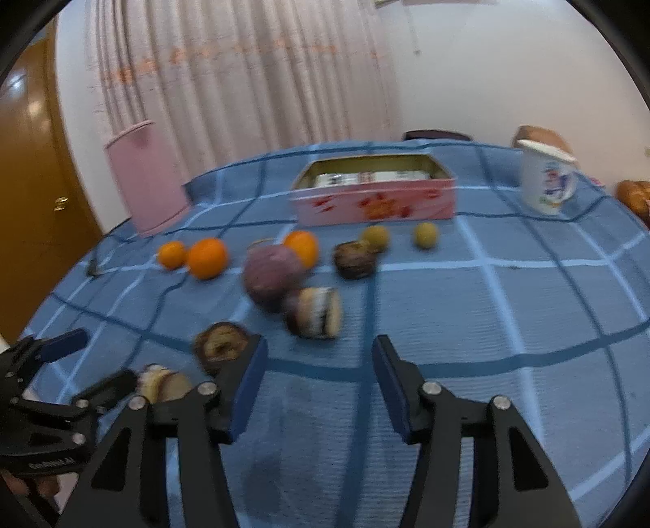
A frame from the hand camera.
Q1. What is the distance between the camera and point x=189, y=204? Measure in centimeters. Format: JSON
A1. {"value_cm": 48.9}

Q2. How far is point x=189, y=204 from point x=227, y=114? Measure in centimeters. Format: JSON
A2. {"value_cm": 90.1}

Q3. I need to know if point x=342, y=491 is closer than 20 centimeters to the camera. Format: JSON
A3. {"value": true}

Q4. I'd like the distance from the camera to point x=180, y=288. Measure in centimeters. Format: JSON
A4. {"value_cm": 24.8}

